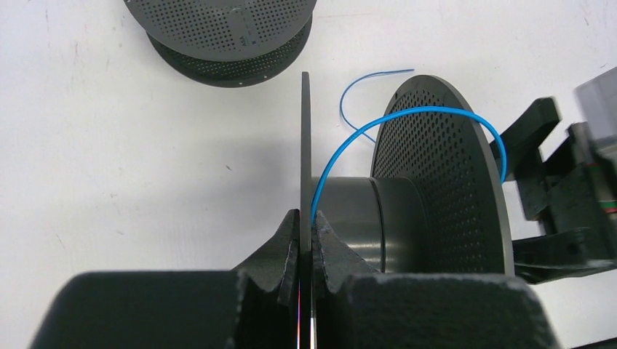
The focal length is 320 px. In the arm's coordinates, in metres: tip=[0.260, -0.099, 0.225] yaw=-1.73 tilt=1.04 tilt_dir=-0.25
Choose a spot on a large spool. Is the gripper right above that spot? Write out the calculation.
Large spool: at (230, 41)
Going straight down, the gripper lands at: (285, 224)
Gap right in the picture ≈ -0.059 m
Gap up in the picture ≈ 0.171 m
Picture right, in the arm's axes = (cos(yaw), sin(yaw)) = (cos(-1.73), sin(-1.73)) = (-0.159, -0.987)
Picture up, in the arm's axes = (-sin(yaw), cos(yaw)) = (0.987, -0.159)
Move = gap right × picture right + gap up × picture up = -0.059 × (-0.159, -0.987) + 0.171 × (0.987, -0.159) = (0.178, 0.031) m
New position = tip + move = (0.260, -0.099) + (0.178, 0.031) = (0.438, -0.068) m
Distance to move = √(0.178² + 0.031²) = 0.181 m
Lined up (within 0.02 m)? 0.181 ≥ 0.02, so no
